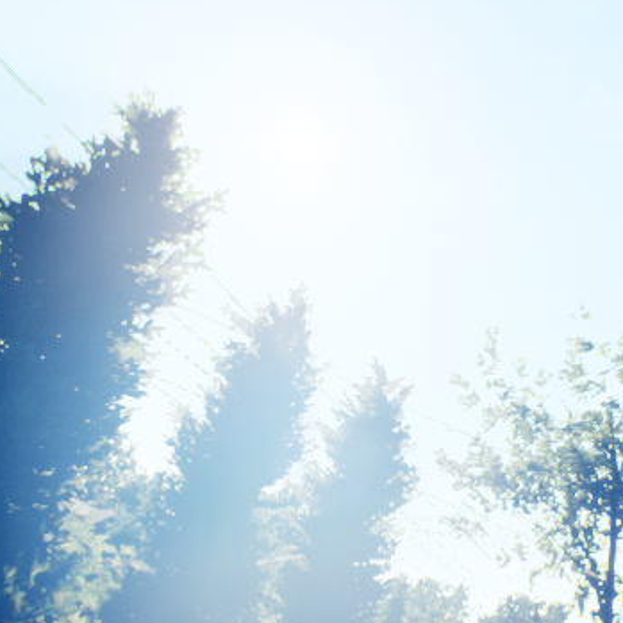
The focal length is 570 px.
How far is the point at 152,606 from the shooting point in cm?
1105

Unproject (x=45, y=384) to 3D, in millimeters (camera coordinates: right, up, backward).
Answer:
(-3999, -1149, -8553)

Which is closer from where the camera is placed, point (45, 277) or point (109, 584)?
point (45, 277)

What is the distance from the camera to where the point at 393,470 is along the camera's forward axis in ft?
58.9

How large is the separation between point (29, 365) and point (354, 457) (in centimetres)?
1151

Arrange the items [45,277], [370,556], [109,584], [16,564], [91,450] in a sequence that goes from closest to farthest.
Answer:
[16,564] → [91,450] → [45,277] → [109,584] → [370,556]

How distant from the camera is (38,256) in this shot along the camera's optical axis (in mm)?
9886

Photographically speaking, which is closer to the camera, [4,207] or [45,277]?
[4,207]

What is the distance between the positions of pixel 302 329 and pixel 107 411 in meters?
6.57

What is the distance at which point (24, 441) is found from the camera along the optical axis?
8.29 metres

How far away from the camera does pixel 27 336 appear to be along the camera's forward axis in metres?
9.54

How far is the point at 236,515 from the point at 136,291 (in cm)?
544

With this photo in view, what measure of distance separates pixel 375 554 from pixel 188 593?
22.3ft

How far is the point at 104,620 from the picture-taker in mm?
9890

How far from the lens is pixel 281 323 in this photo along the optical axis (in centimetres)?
1499

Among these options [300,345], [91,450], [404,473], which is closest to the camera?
[91,450]

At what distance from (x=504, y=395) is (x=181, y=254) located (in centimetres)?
2600

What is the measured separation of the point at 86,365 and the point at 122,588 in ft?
19.5

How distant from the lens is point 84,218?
29.9 feet

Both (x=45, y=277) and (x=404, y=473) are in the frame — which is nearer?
(x=45, y=277)

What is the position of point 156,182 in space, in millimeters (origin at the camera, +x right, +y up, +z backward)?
(-2734, 2171, -10516)

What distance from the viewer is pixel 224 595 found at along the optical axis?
36.9ft

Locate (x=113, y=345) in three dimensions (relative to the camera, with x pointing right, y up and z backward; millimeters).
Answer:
(-3269, -619, -9467)
